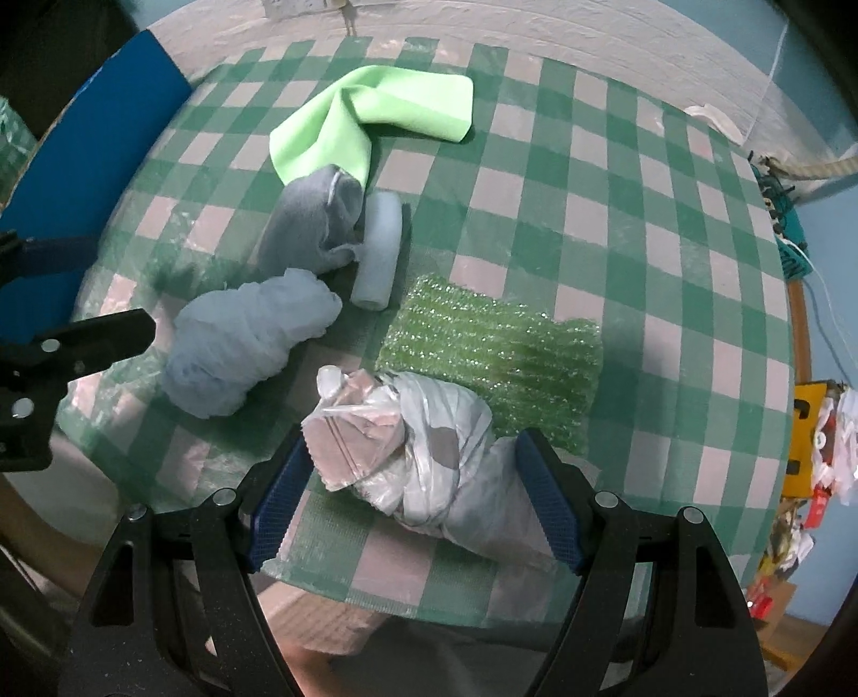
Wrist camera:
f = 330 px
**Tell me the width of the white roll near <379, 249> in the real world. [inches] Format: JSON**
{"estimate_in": 0.9}

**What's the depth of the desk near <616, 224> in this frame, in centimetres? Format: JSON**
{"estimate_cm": 17.4}

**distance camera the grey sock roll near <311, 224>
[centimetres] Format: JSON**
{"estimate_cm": 14.0}

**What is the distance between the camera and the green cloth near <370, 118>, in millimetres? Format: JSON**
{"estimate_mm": 176}

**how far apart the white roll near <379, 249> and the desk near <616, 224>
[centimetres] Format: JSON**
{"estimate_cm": 15.1}

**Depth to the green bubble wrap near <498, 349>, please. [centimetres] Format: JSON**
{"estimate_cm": 14.8}

